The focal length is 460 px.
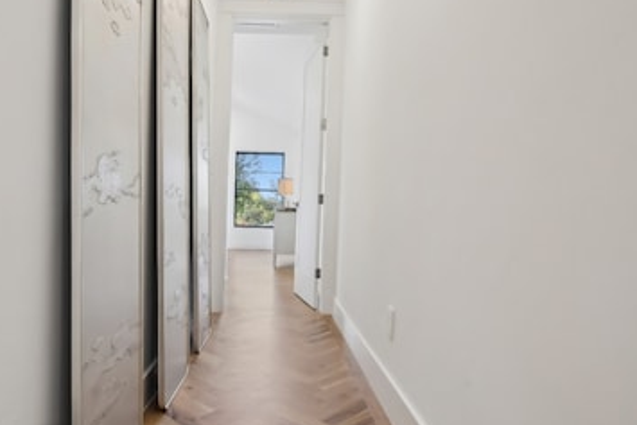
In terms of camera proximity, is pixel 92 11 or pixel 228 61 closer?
pixel 92 11

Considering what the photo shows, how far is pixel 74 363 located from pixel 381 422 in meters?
1.39

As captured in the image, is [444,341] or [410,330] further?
[410,330]

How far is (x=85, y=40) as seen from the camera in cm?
115

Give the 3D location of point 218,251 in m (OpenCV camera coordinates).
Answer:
(-0.88, 0.33, 3.89)

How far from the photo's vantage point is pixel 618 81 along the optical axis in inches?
32.0

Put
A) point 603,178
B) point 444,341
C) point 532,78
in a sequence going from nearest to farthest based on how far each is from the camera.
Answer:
point 603,178 < point 532,78 < point 444,341

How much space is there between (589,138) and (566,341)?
0.39 metres

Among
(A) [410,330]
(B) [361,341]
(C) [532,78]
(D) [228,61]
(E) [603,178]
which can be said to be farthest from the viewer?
(D) [228,61]

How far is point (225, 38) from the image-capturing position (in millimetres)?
3870

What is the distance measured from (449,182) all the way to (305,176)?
3143 millimetres

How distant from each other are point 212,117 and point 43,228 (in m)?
2.72

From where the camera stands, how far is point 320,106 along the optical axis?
162 inches

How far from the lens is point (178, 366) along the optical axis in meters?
2.30

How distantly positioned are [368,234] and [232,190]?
5.80 meters

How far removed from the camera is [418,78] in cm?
187

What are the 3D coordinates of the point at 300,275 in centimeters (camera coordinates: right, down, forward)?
(-20, 61, 460)

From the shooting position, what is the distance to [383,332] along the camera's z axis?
7.62 feet

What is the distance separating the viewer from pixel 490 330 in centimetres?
125

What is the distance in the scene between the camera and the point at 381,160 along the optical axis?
2455mm

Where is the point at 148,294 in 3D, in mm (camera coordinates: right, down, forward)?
(-789, 374, 2065)

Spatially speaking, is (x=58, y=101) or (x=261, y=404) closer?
(x=58, y=101)

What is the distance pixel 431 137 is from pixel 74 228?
4.03ft
